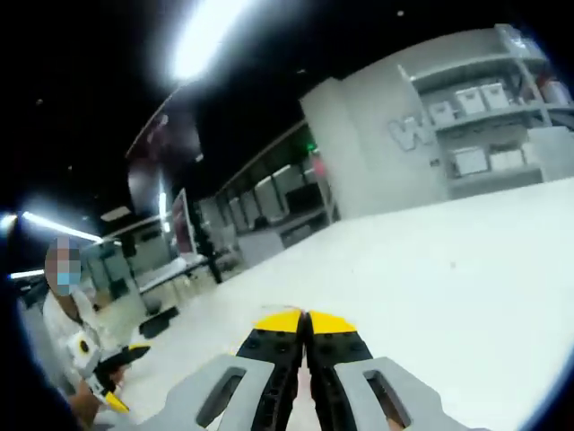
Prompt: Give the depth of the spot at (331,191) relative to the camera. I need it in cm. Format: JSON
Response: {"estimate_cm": 306.2}

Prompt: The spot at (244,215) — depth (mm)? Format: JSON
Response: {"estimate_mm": 4918}

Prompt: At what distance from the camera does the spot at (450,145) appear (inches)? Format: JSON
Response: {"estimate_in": 72.5}

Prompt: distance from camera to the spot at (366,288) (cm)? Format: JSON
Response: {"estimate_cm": 34.3}

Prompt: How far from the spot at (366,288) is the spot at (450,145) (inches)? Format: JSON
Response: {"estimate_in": 108.7}

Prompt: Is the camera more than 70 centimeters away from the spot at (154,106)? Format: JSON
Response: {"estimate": true}

